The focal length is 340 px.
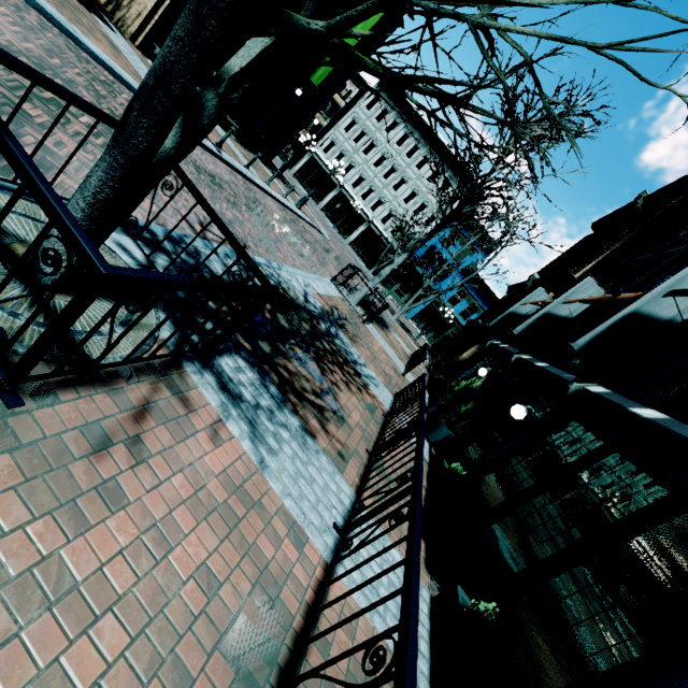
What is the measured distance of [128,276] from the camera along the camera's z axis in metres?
1.82

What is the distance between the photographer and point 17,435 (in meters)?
1.92

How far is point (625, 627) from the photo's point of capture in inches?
128

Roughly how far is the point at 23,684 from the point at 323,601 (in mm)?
2013

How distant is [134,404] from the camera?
8.70ft

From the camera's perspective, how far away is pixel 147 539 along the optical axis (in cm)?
211

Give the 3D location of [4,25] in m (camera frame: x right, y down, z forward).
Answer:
(-5.34, -5.02, 5.42)

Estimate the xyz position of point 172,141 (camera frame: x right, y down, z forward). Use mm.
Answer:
(-1239, -1465, 2486)

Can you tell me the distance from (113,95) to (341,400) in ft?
26.8

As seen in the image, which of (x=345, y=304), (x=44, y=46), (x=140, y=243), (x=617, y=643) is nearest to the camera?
(x=617, y=643)

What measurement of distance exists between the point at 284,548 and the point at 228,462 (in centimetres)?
86

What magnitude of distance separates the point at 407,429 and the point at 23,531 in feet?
14.6

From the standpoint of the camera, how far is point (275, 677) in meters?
2.18

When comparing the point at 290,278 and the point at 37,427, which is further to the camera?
the point at 290,278

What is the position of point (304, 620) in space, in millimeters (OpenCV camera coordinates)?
(-299, 2106, 2617)

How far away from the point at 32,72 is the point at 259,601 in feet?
13.5

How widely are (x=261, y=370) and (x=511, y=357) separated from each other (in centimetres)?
1006

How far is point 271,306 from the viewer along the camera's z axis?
20.9ft

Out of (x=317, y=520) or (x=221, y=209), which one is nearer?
(x=317, y=520)

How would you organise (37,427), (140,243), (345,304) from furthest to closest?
(345,304)
(140,243)
(37,427)

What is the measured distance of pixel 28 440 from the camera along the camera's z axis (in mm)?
1944

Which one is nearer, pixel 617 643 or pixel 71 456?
pixel 71 456

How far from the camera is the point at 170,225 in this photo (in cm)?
550
